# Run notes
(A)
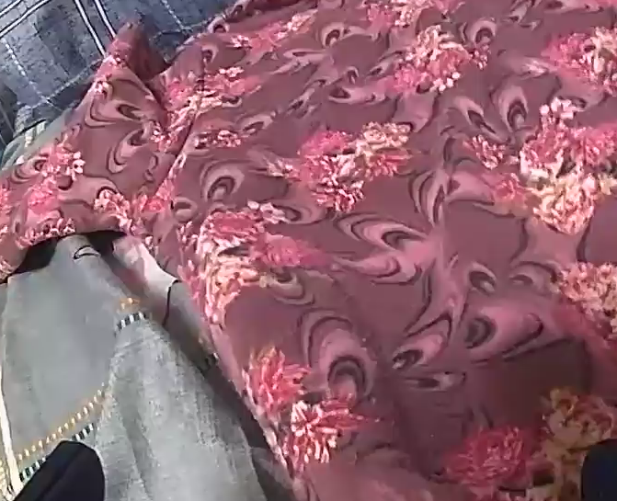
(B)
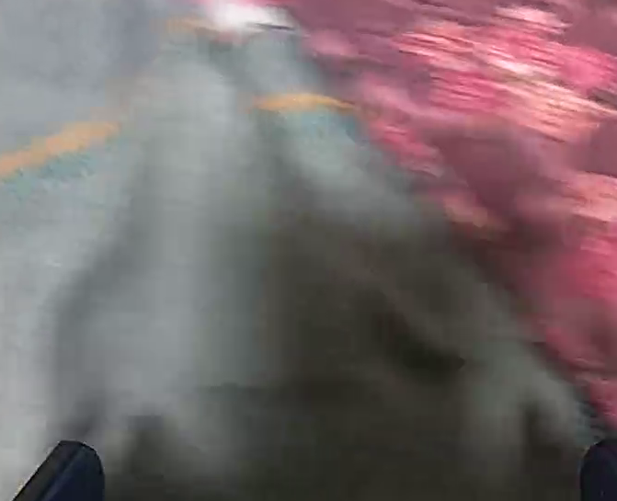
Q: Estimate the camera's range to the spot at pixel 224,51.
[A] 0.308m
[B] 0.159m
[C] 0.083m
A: B
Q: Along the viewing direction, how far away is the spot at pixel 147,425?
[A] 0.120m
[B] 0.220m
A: A
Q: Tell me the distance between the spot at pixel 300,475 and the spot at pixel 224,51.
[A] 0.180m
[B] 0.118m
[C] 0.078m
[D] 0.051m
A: B
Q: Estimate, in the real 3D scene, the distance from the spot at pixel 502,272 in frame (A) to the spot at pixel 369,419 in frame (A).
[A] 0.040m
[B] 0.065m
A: B
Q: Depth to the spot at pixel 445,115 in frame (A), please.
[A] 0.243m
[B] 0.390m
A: A
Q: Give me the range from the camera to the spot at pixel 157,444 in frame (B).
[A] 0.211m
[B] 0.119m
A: B
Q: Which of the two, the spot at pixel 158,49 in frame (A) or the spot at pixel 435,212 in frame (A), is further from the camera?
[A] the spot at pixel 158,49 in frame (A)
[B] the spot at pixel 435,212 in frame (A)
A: A
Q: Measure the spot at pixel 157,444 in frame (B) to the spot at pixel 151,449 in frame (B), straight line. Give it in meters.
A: 0.002m
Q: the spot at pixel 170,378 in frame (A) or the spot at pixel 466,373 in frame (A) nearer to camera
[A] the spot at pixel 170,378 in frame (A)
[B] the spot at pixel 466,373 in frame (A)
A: B
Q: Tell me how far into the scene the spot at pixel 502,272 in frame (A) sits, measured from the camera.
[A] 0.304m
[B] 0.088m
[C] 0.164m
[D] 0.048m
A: C
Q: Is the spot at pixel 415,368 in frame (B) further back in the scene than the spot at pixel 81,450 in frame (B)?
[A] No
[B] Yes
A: B
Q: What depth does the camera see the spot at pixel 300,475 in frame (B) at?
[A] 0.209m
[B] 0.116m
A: B
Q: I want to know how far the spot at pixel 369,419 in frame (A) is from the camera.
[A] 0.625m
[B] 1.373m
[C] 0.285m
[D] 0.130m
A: D
